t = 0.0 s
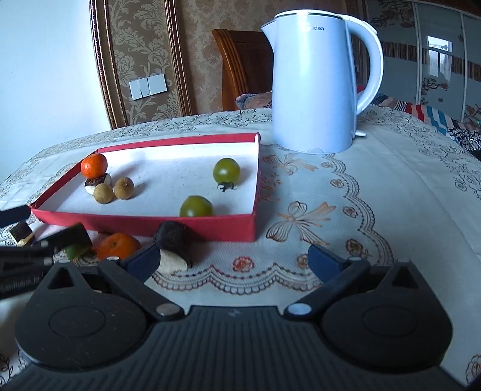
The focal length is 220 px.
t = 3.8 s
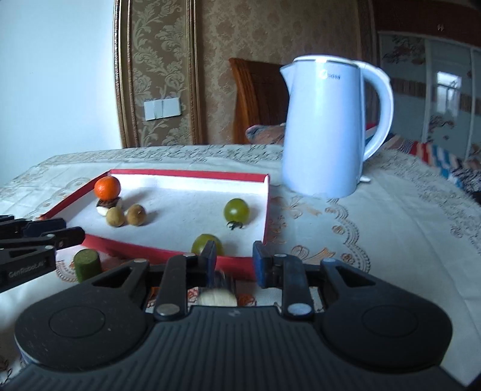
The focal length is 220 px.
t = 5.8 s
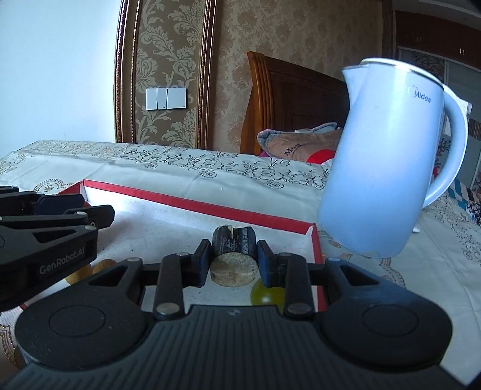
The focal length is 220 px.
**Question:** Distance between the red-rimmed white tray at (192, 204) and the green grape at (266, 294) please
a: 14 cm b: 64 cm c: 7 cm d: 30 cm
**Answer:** a

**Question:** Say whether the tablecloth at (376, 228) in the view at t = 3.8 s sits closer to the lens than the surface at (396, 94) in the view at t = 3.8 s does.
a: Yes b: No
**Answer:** a

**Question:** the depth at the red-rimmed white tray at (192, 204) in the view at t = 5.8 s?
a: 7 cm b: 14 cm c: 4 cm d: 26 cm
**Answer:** d

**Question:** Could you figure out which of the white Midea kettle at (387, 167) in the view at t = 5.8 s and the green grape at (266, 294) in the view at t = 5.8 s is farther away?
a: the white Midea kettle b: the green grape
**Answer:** a

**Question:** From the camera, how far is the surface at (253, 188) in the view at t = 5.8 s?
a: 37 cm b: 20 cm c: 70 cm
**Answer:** a

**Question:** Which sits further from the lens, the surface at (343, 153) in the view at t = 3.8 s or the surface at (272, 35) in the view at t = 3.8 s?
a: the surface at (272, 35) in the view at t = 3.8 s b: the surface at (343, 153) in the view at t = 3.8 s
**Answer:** a

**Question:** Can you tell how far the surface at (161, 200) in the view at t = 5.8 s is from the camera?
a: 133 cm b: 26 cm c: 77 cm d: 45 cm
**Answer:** b

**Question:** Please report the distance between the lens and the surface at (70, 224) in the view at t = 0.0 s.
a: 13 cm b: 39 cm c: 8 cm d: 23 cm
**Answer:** d

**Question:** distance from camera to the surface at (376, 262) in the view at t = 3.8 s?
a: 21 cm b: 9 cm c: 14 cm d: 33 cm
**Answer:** a

